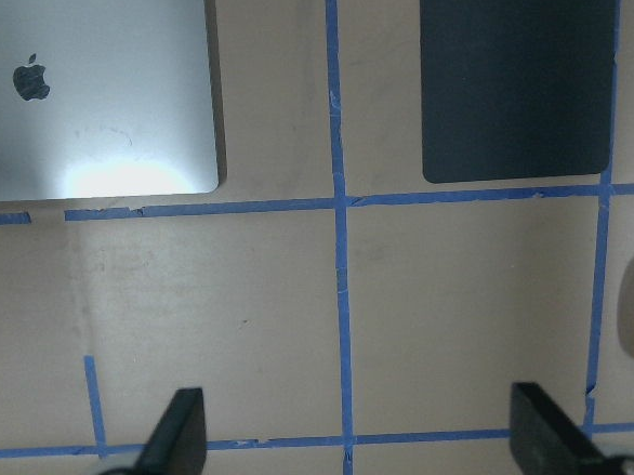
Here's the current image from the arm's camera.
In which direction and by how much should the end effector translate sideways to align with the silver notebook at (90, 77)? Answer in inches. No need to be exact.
left: 8 inches
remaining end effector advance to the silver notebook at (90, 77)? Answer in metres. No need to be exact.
0.28 metres
